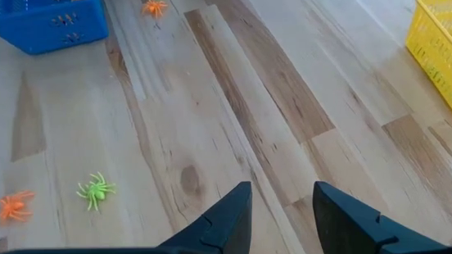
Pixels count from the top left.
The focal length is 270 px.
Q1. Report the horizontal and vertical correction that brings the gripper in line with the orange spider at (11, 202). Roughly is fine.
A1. left by 231 mm, down by 72 mm

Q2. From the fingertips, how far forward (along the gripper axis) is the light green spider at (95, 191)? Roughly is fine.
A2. roughly 112 mm

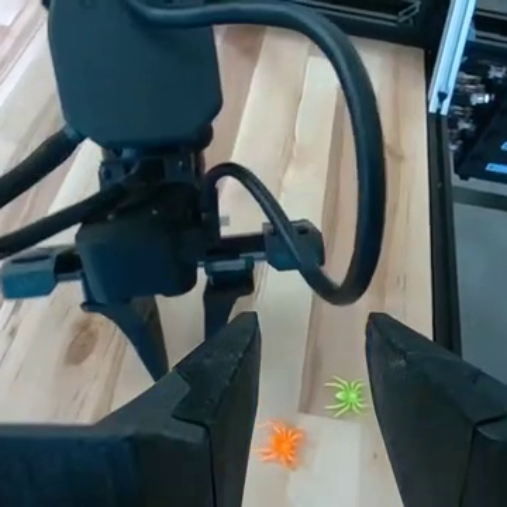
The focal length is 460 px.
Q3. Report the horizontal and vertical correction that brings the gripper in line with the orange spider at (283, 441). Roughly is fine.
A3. left by 6 mm, down by 159 mm

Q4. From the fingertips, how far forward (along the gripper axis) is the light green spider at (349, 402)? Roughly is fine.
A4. roughly 165 mm

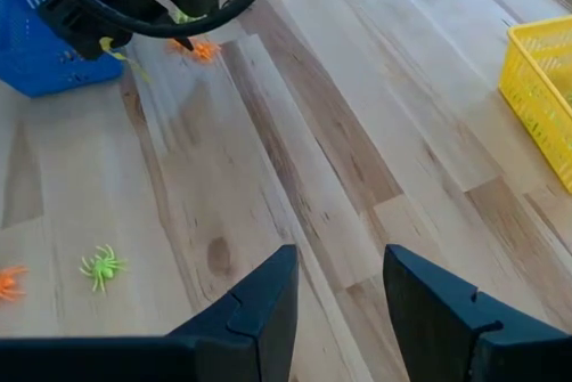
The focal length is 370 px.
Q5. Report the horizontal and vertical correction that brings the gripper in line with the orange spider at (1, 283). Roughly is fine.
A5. left by 233 mm, down by 95 mm

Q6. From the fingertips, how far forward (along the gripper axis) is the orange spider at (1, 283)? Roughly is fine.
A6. roughly 127 mm

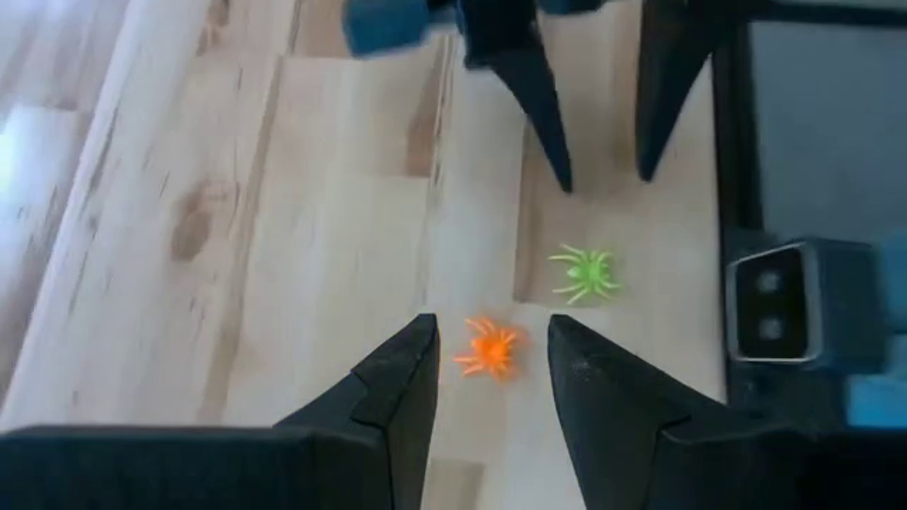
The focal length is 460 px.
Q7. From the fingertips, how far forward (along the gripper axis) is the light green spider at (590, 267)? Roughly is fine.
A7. roughly 102 mm

